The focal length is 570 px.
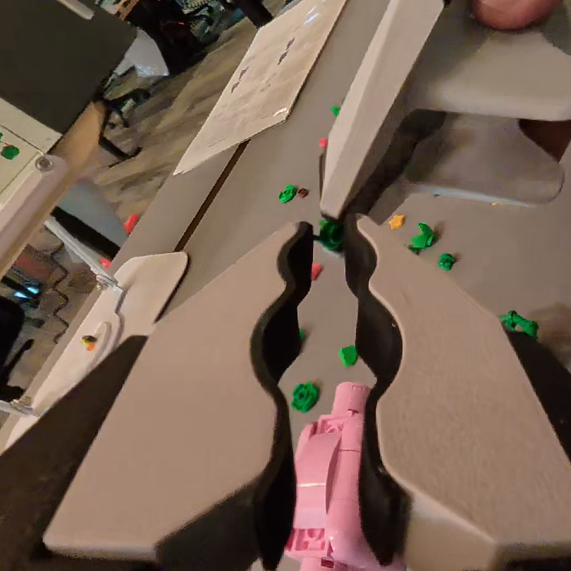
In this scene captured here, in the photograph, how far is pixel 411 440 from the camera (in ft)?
0.249

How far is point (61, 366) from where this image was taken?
0.576m

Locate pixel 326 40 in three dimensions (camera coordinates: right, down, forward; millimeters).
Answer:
(45, -257, 589)

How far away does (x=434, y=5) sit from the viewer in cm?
14.2

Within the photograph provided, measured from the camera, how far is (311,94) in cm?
53.9

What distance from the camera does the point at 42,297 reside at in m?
3.968

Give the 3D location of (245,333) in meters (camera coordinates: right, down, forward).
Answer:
(-0.006, 0.008, 0.097)

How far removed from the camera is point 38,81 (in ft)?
1.453

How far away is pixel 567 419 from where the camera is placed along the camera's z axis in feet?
0.252

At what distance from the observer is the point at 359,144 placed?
0.458 feet

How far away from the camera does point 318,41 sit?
60.6cm
